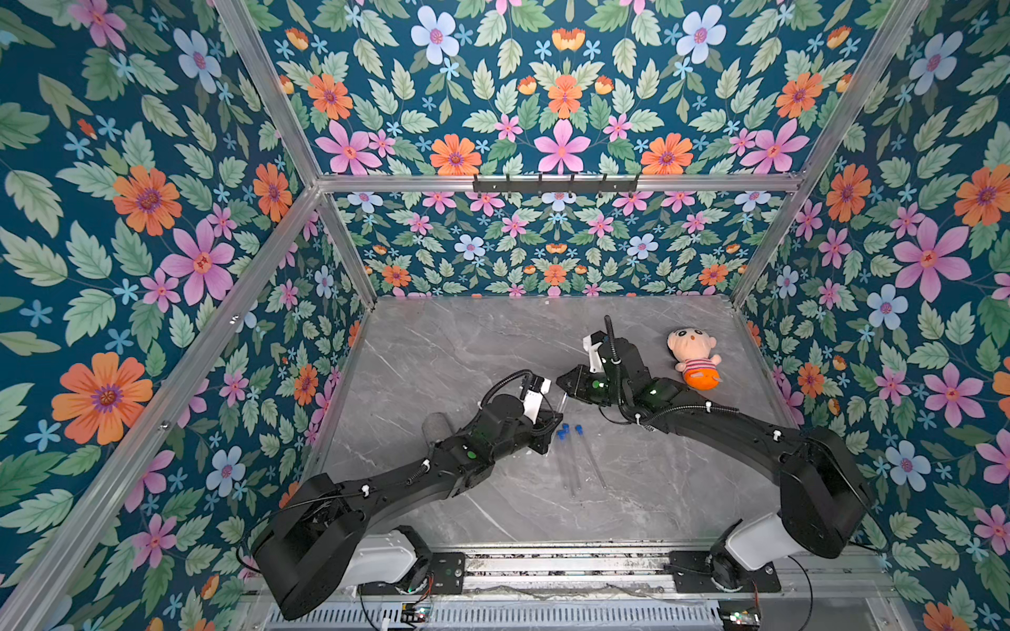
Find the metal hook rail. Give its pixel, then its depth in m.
(507, 186), 0.939 m
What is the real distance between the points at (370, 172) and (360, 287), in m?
0.39
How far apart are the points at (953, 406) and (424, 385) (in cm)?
106.7
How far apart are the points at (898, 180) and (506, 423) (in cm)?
85.7
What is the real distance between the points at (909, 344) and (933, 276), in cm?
12.8
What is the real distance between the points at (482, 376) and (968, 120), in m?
1.04
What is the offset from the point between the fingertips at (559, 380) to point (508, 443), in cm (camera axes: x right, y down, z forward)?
-10.0, 9.1, -16.0
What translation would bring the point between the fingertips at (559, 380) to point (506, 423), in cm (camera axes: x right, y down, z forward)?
-10.1, 4.2, -21.6
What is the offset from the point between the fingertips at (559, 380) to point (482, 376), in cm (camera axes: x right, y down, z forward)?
-19.8, 1.3, 20.4
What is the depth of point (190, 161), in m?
0.63
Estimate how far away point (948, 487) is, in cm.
64.4
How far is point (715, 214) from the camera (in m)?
1.04
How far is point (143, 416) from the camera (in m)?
0.54
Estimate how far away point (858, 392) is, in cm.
82.5
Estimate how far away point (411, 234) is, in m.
1.08
